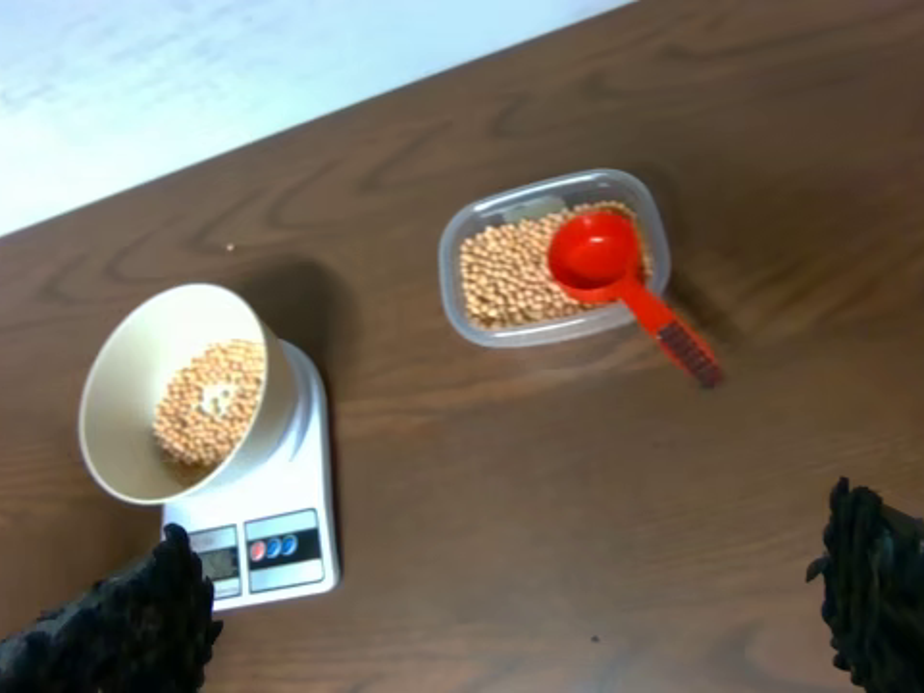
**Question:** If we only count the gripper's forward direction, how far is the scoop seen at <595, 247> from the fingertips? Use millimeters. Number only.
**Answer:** 371

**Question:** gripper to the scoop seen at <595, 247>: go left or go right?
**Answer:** right

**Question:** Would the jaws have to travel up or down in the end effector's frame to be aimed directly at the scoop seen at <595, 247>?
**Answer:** down

